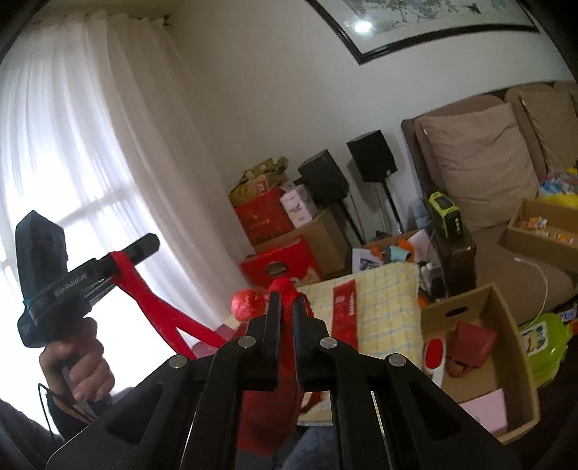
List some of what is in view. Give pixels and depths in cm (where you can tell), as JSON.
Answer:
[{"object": "open cardboard box", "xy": [506, 325]}, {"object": "glossy red bag", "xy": [267, 415]}, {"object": "yellow checked cloth", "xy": [382, 307], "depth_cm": 43.1}, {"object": "strap", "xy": [144, 296], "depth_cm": 15.8}, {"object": "flat red envelope", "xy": [344, 310], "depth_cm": 48.2}]

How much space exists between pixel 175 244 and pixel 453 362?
3.027 ft

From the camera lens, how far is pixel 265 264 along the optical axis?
1.003 meters

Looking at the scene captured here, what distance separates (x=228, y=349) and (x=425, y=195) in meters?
1.065

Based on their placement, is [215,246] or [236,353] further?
[215,246]

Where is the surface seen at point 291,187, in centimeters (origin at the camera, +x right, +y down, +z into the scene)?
(3.9, -25.5, 106.7)

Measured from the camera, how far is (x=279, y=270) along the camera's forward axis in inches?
39.27

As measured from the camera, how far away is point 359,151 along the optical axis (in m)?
0.946

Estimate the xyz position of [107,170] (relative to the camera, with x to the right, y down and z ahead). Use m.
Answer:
(-0.662, -0.260, 0.611)

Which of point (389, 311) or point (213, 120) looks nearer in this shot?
point (389, 311)

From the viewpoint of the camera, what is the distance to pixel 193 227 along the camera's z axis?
2.729 ft

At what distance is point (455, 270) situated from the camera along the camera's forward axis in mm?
456

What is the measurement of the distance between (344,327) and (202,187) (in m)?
0.821

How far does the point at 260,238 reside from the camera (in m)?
1.080

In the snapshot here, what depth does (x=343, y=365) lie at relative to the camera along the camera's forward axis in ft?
0.220

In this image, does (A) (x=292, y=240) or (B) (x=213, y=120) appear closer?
(A) (x=292, y=240)

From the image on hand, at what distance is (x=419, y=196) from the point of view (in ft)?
3.508

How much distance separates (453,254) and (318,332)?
0.551m
